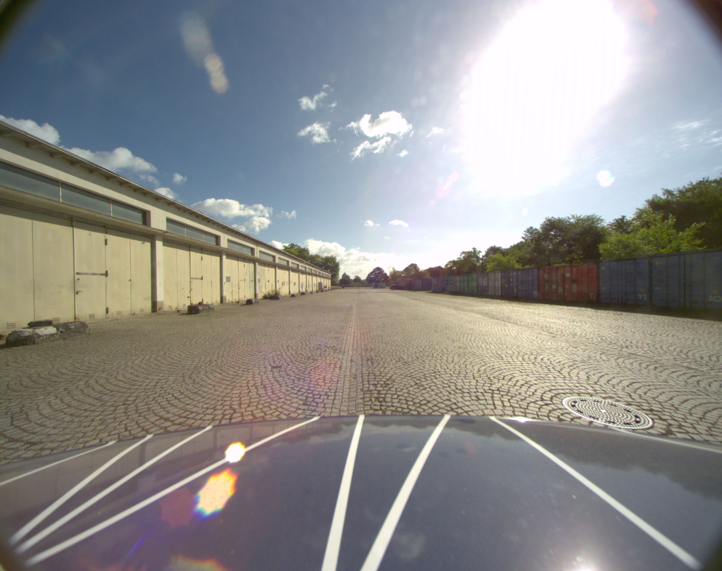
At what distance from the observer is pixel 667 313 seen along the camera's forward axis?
438 inches

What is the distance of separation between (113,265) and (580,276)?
24685 mm

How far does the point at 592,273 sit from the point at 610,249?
698cm

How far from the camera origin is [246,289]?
2201 cm

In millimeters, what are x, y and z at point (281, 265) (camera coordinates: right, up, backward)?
(-9780, 2785, -30753)

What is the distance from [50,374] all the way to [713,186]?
47.2m

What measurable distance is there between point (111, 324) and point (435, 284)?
42385 millimetres

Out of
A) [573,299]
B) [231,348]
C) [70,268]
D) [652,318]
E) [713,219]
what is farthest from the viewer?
[713,219]

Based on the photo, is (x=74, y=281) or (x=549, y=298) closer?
(x=74, y=281)

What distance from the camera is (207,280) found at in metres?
16.4

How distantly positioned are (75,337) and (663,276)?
2230cm

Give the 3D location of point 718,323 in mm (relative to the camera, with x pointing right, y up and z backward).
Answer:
(12051, -1197, -8579)

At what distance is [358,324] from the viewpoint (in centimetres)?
1060

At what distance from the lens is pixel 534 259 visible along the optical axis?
4994 cm

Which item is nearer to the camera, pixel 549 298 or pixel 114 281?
pixel 114 281

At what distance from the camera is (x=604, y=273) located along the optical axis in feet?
48.3

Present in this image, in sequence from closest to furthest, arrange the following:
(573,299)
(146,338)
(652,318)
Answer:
(146,338) → (652,318) → (573,299)

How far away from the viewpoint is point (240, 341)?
6.97 metres

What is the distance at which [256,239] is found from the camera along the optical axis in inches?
907

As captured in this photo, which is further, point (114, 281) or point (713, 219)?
point (713, 219)

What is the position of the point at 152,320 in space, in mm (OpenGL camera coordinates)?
(-8759, -1349, -10563)

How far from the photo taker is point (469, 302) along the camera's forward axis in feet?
68.7

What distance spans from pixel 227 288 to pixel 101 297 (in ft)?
30.2
